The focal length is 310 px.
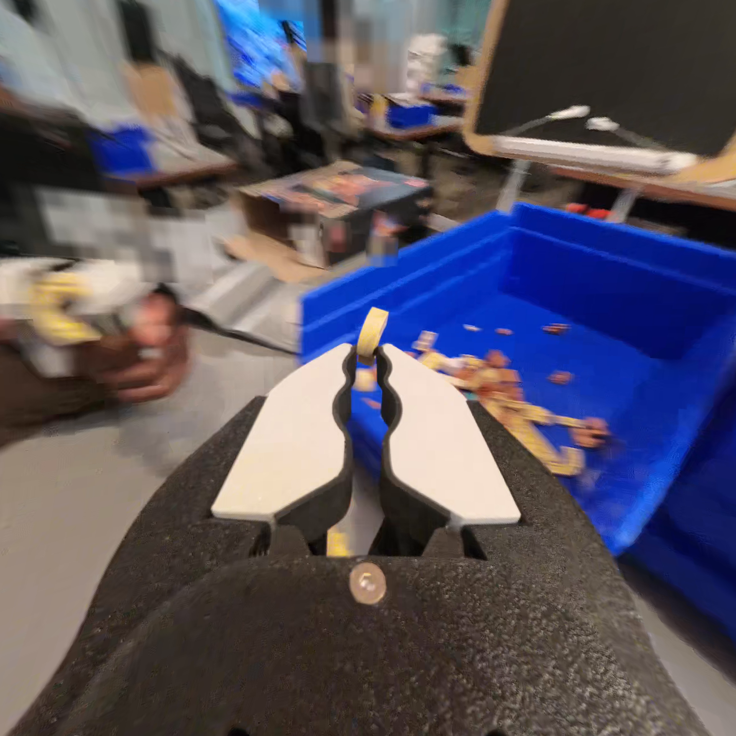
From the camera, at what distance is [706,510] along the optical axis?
0.145 m

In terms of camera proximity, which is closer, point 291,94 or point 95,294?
point 95,294

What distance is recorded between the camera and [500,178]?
3568 millimetres

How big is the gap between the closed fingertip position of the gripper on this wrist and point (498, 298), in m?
0.299

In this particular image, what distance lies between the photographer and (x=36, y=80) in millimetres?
3499

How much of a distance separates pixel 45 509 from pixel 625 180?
5.860ft

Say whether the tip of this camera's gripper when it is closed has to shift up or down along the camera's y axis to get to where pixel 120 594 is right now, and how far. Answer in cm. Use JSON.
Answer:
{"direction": "down", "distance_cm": 4.6}

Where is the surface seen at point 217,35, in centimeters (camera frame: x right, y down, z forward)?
(-227.3, -501.7, 466.4)

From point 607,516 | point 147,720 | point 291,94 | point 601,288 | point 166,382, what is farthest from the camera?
point 291,94

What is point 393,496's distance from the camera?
7.2 cm

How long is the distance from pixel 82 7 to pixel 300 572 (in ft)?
20.658

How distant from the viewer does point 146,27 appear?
61.59 inches

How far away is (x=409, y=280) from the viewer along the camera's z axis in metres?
0.281

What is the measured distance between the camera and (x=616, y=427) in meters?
0.230

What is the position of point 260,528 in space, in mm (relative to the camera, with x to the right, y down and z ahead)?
(-21, 32, 61)

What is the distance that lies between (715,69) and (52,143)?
1.759 ft

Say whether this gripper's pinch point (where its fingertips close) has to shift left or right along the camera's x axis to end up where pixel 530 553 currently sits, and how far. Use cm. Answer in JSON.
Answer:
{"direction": "right", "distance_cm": 3.1}

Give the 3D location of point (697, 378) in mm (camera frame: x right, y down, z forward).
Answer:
(182, 6, 171)

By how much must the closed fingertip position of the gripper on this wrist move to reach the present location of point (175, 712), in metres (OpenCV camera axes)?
(-0.023, 0.051, -0.107)

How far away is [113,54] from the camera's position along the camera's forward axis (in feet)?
12.735

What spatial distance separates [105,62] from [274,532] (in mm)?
6324

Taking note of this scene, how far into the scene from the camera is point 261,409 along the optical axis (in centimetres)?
9.0

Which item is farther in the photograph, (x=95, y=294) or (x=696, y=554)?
(x=696, y=554)

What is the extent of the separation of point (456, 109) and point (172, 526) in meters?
5.311

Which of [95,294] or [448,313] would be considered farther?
[448,313]

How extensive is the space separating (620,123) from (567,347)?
0.833ft

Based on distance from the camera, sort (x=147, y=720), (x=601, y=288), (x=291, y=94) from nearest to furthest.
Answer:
1. (x=147, y=720)
2. (x=601, y=288)
3. (x=291, y=94)
